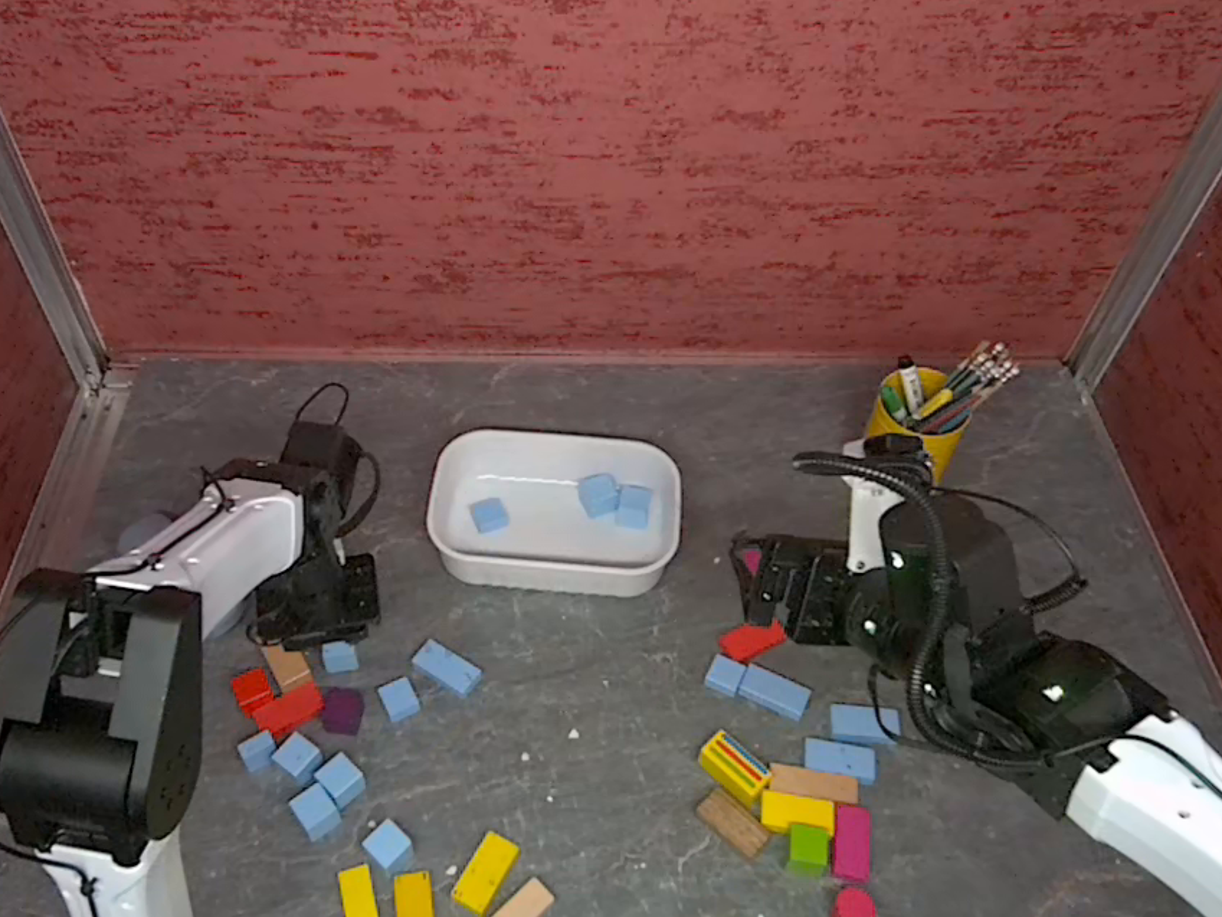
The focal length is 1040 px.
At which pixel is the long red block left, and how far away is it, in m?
(251, 691), 0.934 m
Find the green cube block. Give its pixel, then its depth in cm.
(808, 854), 84.6 cm
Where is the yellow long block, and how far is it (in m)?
(484, 877), 0.850 m
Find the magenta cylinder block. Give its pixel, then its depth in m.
(852, 911), 0.828 m
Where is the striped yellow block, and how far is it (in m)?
(727, 762), 0.899 m
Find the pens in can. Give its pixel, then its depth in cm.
(943, 406), 101.7 cm
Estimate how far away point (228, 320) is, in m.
1.218
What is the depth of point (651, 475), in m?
1.076
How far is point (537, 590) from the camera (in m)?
1.029
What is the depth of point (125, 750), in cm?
51.5
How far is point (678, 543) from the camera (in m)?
0.994
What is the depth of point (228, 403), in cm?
119.9
